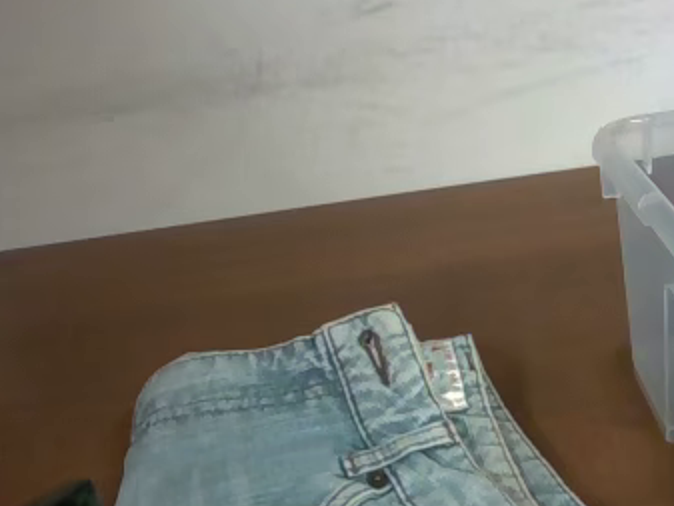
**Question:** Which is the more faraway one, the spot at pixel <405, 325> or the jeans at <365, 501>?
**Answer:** the spot at pixel <405, 325>

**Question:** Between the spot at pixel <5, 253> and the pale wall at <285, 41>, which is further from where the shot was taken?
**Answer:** the spot at pixel <5, 253>

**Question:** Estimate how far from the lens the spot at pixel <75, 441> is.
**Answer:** about 409 mm

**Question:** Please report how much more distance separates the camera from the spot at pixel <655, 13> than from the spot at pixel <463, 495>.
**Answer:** about 266 mm

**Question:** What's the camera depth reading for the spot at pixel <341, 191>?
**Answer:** about 632 mm

